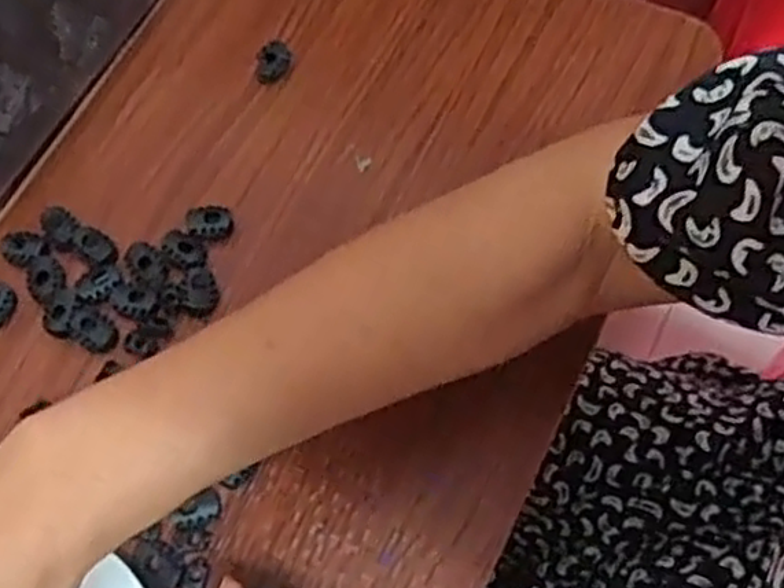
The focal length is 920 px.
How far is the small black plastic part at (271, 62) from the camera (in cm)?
48.3
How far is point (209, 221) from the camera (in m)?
0.444
